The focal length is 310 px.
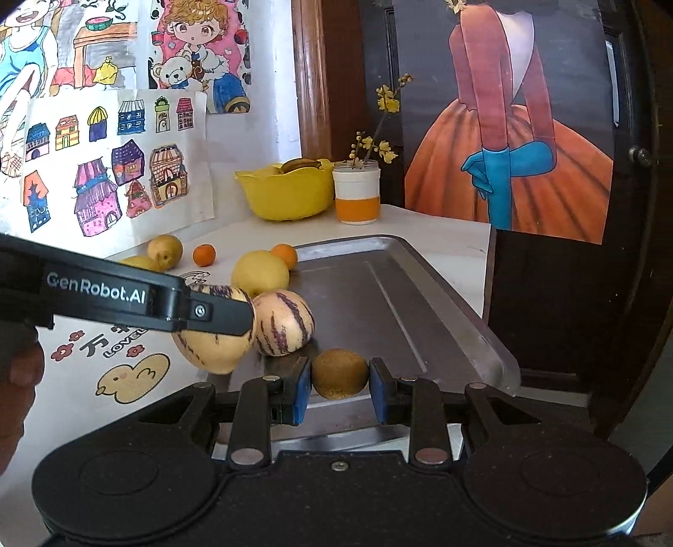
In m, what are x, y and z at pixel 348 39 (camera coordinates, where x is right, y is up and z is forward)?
(0.020, 0.637, 0.610)

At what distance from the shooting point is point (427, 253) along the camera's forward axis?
387mm

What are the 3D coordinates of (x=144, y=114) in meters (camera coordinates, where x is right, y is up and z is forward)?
(-0.315, 0.284, 0.374)

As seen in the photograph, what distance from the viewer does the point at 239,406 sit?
0.250ft

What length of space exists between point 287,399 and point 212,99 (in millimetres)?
608

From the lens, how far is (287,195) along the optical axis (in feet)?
1.734

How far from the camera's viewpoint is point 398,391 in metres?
0.103

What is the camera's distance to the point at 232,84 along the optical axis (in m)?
0.519

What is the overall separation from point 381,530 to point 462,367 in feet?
0.565

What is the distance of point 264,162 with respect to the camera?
665 millimetres

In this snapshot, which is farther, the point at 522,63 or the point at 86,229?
the point at 522,63

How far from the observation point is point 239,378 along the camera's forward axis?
0.206 meters

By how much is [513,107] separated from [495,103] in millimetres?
48

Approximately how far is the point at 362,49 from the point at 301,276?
2.406 feet

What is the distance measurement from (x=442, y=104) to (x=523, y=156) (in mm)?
248

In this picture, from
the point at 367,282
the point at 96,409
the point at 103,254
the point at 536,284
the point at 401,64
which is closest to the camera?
the point at 96,409

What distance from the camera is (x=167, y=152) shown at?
43.8 centimetres

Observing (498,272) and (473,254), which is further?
(498,272)

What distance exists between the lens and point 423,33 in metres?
0.593

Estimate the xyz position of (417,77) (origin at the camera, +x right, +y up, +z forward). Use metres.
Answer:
(0.200, 0.556, 0.666)

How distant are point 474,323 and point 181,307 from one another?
0.188m

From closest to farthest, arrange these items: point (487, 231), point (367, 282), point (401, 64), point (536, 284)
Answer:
point (367, 282) < point (487, 231) < point (401, 64) < point (536, 284)

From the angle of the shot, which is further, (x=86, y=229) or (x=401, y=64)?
(x=401, y=64)
